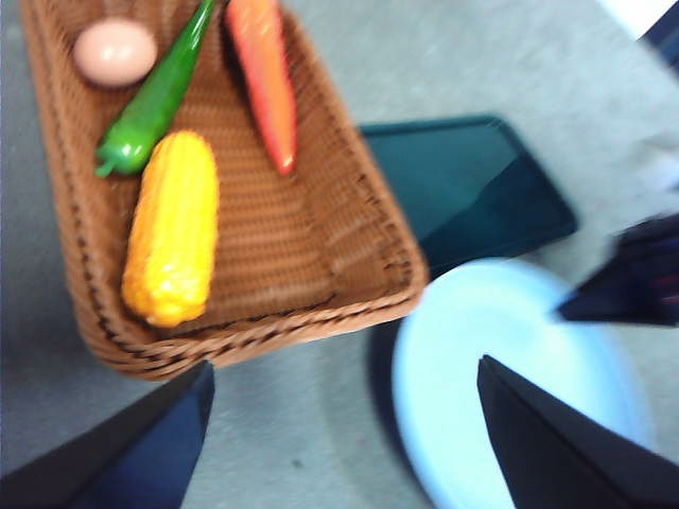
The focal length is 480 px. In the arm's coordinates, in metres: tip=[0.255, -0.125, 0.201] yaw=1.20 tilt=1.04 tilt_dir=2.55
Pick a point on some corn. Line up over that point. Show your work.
Corn: at (172, 227)
Spot straight below the gripper: (235, 503)
Gap right in the image ≈ -0.061 m
Gap up in the image ≈ 0.122 m
Image right, in the arm's axes = (cos(yaw), sin(yaw)) = (cos(1.20), sin(1.20)) = (0.362, 0.932)
Image up, in the arm's axes = (-sin(yaw), cos(yaw)) = (-0.932, 0.362)
Move = gap right × image right + gap up × image up = -0.061 × (0.362, 0.932) + 0.122 × (-0.932, 0.362) = (-0.136, -0.013) m
New position = tip + move = (0.255, -0.125) + (-0.136, -0.013) = (0.119, -0.138) m
Distance to move = √((-0.136)² + (-0.013)²) = 0.137 m
Already lined up (within 0.02 m)? 0.137 ≥ 0.02, so no
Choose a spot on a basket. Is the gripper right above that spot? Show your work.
Basket: at (350, 266)
Spot straight below the gripper: (235, 503)
Gap right in the image ≈ 0.055 m
Gap up in the image ≈ 0.147 m
Image right, in the arm's axes = (cos(yaw), sin(yaw)) = (cos(1.20), sin(1.20)) = (0.362, 0.932)
Image up, in the arm's axes = (-sin(yaw), cos(yaw)) = (-0.932, 0.362)
Move = gap right × image right + gap up × image up = 0.055 × (0.362, 0.932) + 0.147 × (-0.932, 0.362) = (-0.117, 0.104) m
New position = tip + move = (0.255, -0.125) + (-0.117, 0.104) = (0.138, -0.021) m
Distance to move = √((-0.117)² + 0.104²) = 0.157 m
Lined up (within 0.02 m)? 0.157 ≥ 0.02, so no
